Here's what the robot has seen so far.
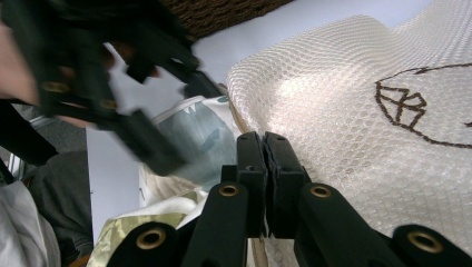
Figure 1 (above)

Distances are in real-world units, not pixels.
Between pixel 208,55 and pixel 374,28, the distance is 0.19 m.
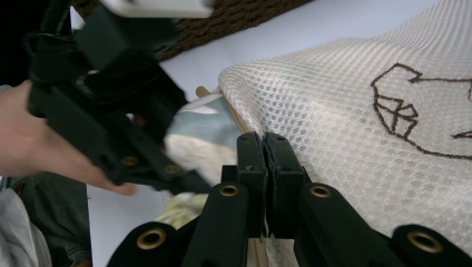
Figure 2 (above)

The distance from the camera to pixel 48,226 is 0.35 m.
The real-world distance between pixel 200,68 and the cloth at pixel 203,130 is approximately 0.20 m.
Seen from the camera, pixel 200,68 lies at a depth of 0.32 m.
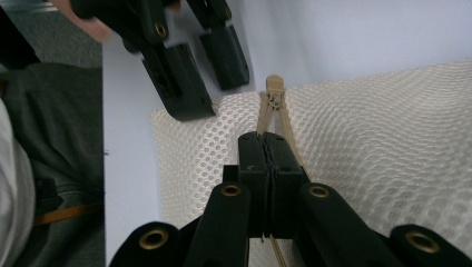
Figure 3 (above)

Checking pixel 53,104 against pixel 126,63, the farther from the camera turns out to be pixel 53,104.
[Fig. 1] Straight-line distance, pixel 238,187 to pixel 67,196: 0.40 m.
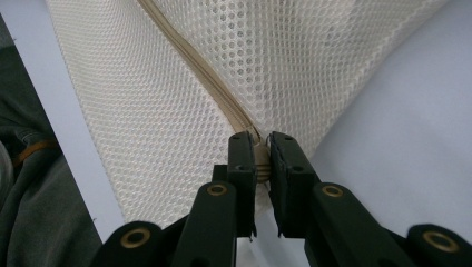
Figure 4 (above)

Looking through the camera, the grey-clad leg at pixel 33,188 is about 0.29 m away.
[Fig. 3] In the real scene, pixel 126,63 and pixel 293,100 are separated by 0.13 m, point to point.
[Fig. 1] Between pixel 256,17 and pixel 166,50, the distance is 0.20 m.
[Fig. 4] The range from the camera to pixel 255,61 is 0.11 m.
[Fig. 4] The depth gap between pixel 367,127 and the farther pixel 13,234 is 0.10 m.
